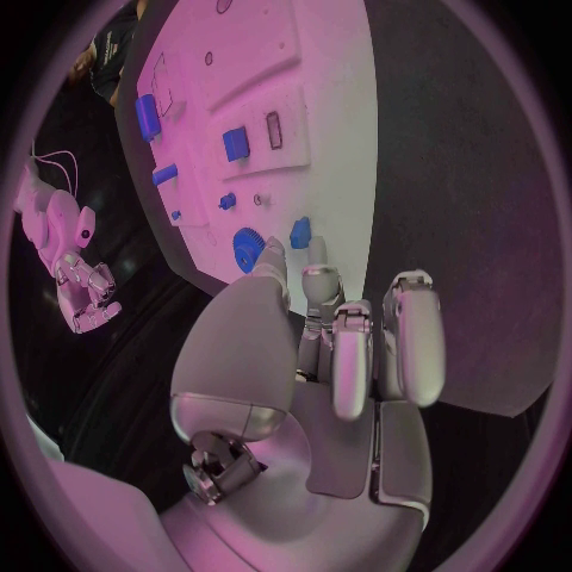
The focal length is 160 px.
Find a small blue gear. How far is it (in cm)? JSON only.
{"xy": [249, 244], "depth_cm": 18.6}
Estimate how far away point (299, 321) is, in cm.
24.2
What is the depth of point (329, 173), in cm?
11.3
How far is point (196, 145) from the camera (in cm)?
15.8
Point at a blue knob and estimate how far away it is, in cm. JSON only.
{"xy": [227, 201], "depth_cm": 16.9}
